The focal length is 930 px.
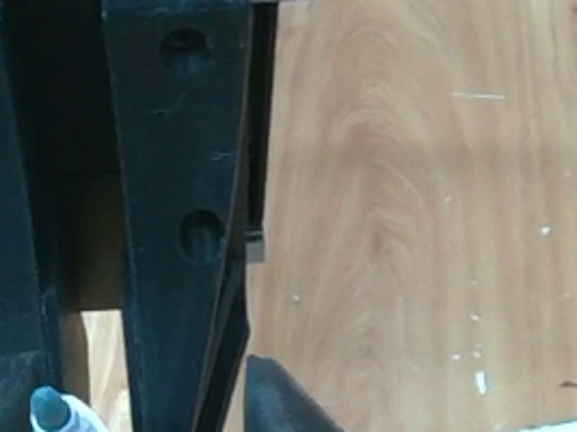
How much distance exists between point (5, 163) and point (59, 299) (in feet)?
0.095

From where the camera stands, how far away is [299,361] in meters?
0.367

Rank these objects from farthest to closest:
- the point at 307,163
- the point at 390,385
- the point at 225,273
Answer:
the point at 307,163 > the point at 390,385 > the point at 225,273

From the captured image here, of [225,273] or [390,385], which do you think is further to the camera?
[390,385]

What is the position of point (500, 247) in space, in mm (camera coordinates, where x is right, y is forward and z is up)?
(83, 384, -13)

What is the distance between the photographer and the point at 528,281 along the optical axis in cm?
37.6

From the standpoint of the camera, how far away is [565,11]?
0.440 metres

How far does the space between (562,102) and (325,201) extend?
0.362 feet

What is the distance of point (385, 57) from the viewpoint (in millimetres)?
437

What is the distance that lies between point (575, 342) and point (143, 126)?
0.258m

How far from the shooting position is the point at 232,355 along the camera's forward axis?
0.625 ft

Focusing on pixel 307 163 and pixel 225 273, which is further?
pixel 307 163

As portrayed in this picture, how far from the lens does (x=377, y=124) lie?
1.376ft

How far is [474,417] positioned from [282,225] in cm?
11.1

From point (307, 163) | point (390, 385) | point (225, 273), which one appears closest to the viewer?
point (225, 273)

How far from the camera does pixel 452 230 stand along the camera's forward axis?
0.390 meters

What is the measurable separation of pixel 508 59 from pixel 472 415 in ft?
0.545

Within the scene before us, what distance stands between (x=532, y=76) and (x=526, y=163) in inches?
1.76

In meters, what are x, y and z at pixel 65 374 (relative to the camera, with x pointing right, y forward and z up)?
(-0.040, 0.164, -0.029)

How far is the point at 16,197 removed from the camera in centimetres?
14.9

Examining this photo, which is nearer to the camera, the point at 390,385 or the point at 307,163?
the point at 390,385

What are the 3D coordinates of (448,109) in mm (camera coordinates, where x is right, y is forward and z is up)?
(68, 420, 46)

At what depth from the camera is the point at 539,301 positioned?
0.371 m
